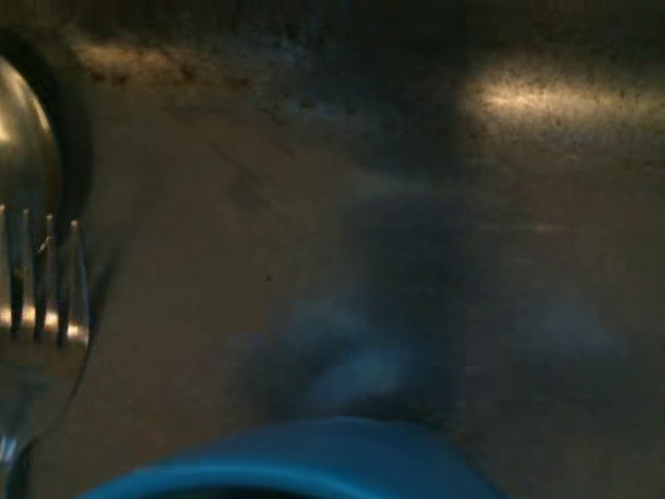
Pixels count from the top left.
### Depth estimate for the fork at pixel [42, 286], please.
0.196 m

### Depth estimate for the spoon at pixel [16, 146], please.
0.188 m

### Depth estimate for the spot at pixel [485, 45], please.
0.182 m

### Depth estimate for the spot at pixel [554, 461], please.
0.187 m

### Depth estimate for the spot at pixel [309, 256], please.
0.190 m

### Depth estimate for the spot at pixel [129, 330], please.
0.196 m

